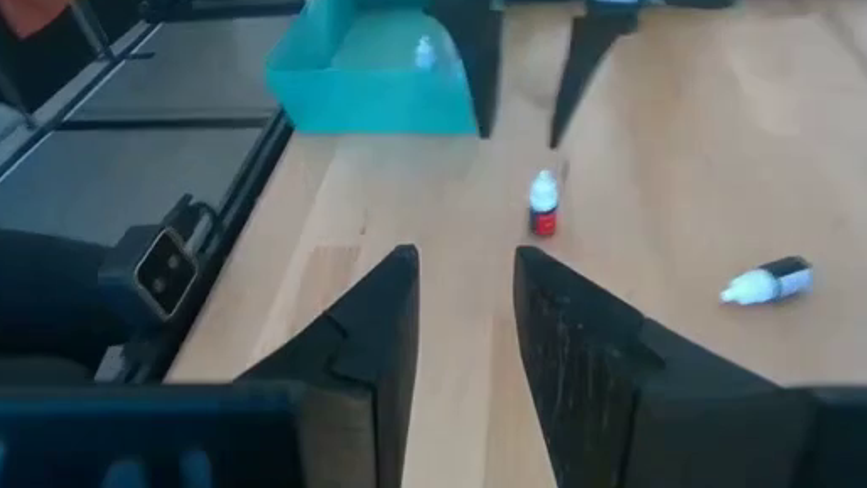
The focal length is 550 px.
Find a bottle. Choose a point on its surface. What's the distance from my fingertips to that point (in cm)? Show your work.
Where the fingertips would meet: pixel (471, 276), depth ≈ 10.9 cm
Bottle: pixel (780, 279), depth ≈ 29.2 cm
Ahead = object depth − fingertip depth = 29.2 − 10.9 = 18.3 cm
Right of the fingertips ≈ 18.5 cm
Down from the fingertips ≈ 3.4 cm
Distance = √(ahead² + right² + down²) = √(18.3² + 18.5² + 3.4²) = 26.2 cm
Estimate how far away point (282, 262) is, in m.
0.371
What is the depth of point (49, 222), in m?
1.712
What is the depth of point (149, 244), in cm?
31.9
